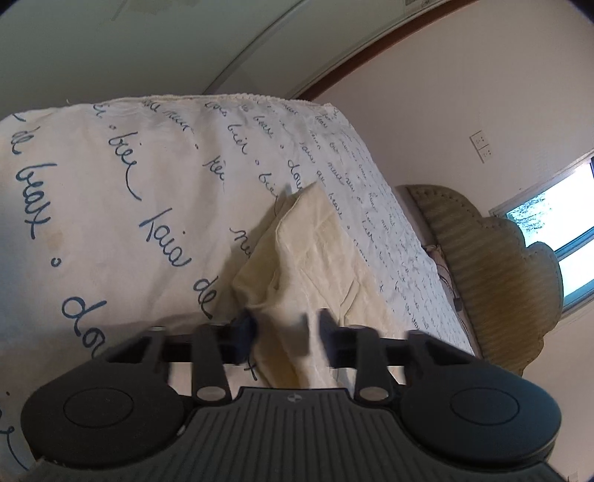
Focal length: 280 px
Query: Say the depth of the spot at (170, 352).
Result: ~3.4 inches
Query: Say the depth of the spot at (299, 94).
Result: ~57.5 inches
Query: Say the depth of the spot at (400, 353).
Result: ~3.5 inches
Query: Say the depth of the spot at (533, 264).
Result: ~52.7 inches
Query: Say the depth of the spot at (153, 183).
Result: ~6.2 inches
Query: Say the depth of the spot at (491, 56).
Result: ~39.0 inches
